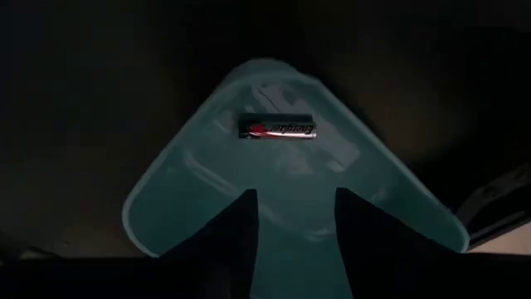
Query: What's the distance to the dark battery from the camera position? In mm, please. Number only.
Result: 146
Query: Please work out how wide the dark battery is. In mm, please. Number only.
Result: 13
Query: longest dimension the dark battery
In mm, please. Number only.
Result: 43
